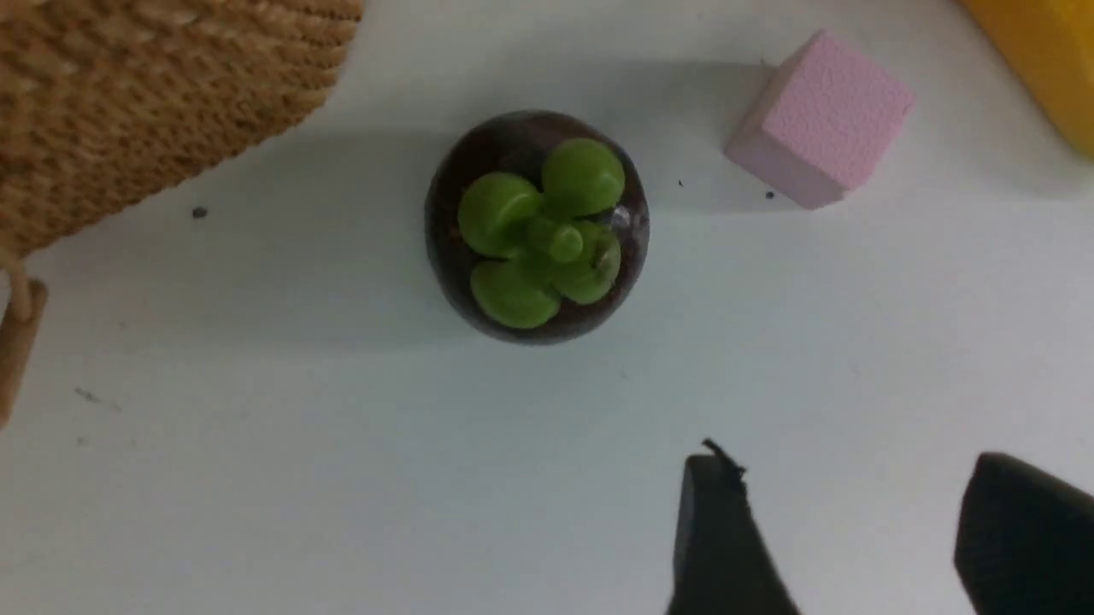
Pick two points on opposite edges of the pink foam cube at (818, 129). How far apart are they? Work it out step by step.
Actual size ≈ 4.9 cm
Edge pixels: (777, 191), (867, 58)
Size in pixels = sqrt((867 - 777)^2 + (191 - 58)^2) = 161 px
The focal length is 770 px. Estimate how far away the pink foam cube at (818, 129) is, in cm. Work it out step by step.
Distance from the camera = focal length * actual size / size in pixels = 770 * 4.9 / 161 = 23.4 cm
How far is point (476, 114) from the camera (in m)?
0.248
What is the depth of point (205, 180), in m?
0.234
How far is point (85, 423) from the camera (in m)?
0.223
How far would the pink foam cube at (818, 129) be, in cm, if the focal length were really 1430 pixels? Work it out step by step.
Distance from the camera = focal length * actual size / size in pixels = 1430 * 4.9 / 161 = 43.5 cm
